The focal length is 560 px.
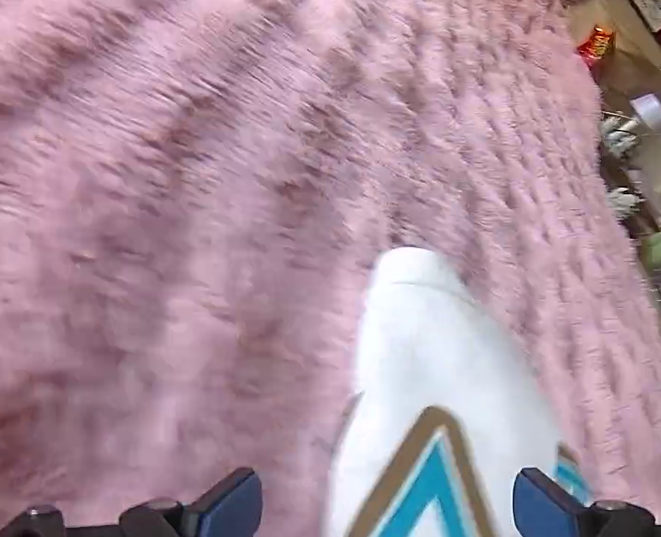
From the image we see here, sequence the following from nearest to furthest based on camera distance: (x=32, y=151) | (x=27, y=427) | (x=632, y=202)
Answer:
(x=27, y=427), (x=32, y=151), (x=632, y=202)

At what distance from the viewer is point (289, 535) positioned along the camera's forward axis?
0.559 ft

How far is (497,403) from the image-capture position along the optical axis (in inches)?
9.10

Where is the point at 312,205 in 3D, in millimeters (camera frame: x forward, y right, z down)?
(274, -9, -31)

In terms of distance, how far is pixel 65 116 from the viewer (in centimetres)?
20.0

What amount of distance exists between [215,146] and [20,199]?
0.099 m

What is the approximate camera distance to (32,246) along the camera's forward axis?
0.542ft

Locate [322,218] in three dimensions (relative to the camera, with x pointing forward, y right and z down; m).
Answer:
(0.275, -0.004, -0.025)

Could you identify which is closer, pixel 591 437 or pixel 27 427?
pixel 27 427

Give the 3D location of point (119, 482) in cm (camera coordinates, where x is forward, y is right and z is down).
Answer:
(14.7, -6.4, 6.0)

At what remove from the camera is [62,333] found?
0.518 ft

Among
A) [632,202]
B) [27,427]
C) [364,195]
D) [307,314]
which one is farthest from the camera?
[632,202]

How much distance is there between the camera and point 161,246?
20.1 centimetres

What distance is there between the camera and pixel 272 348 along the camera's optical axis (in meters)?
0.212

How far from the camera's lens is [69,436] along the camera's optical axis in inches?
5.65

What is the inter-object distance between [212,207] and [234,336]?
58mm

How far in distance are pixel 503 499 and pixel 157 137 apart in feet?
0.676

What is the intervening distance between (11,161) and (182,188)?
0.238ft

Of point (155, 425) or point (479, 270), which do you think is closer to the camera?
point (155, 425)

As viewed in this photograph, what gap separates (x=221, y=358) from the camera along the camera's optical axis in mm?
194

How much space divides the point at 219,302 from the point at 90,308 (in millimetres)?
52

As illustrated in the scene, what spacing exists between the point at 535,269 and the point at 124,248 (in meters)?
0.354
